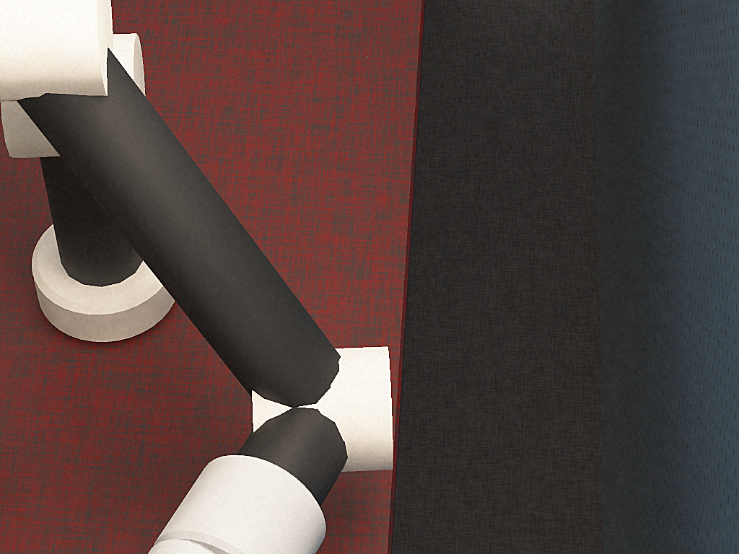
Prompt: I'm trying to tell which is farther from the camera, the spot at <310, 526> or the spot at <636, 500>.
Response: the spot at <636, 500>

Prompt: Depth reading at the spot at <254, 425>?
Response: 103.1 cm

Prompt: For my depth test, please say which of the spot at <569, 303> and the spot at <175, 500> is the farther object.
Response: the spot at <569, 303>

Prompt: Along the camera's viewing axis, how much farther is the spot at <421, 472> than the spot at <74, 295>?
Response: 85.7 cm

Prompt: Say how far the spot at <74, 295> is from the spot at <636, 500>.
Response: 64.1 cm

